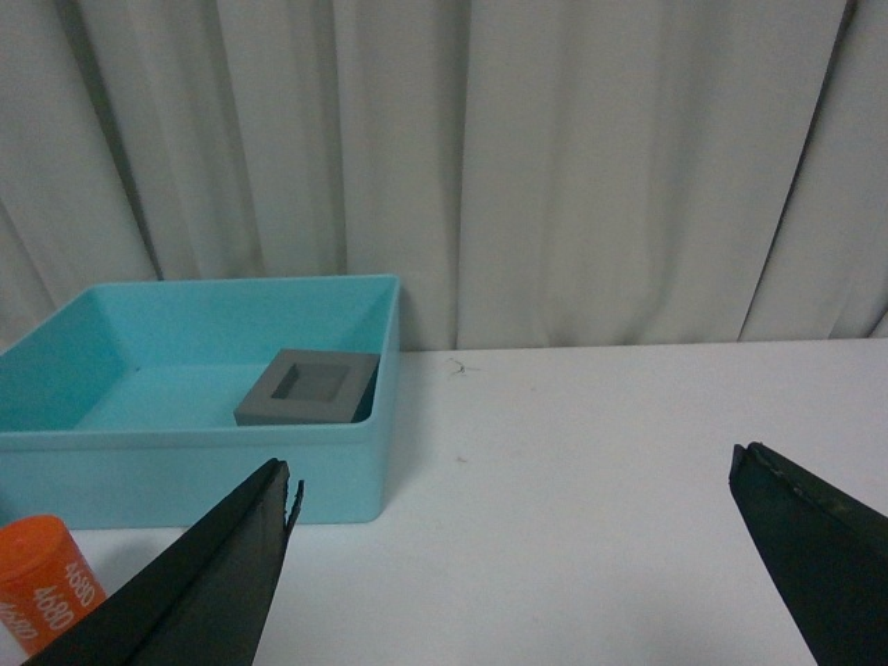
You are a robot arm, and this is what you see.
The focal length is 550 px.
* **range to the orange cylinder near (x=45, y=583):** 30.1 cm.
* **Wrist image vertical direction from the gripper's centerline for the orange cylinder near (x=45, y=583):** Down.
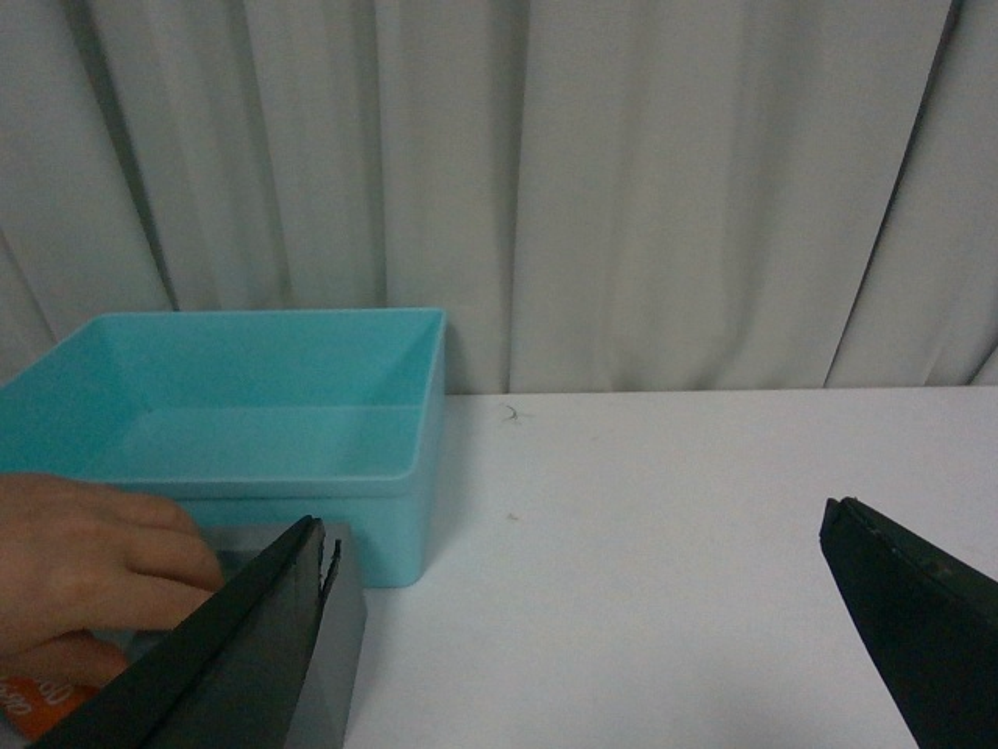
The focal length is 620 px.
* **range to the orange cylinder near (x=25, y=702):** 30.8 cm.
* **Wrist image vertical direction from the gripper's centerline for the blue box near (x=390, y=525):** Down.
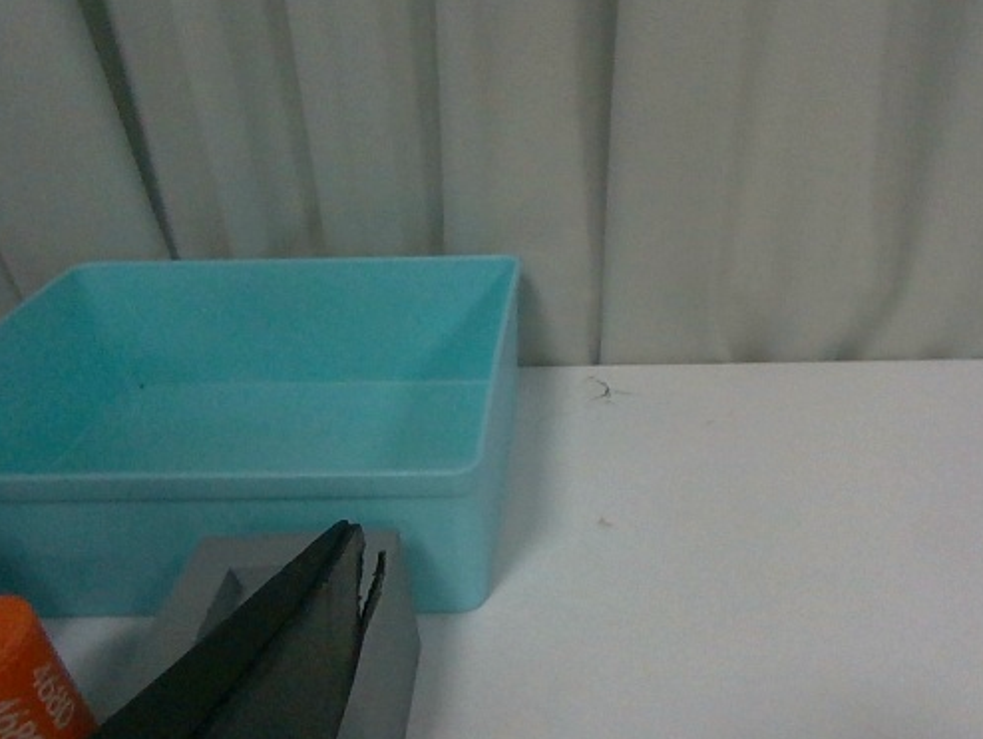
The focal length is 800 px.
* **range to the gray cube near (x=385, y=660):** 31.9 cm.
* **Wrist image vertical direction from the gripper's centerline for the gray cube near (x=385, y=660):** Down.
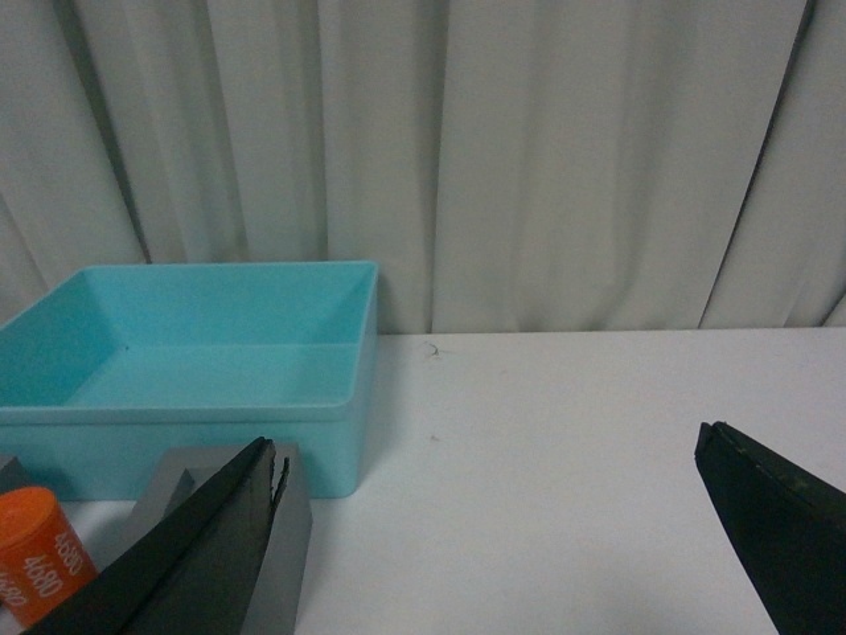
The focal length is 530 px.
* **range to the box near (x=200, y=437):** 37.2 cm.
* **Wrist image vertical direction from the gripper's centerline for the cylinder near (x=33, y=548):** Down.
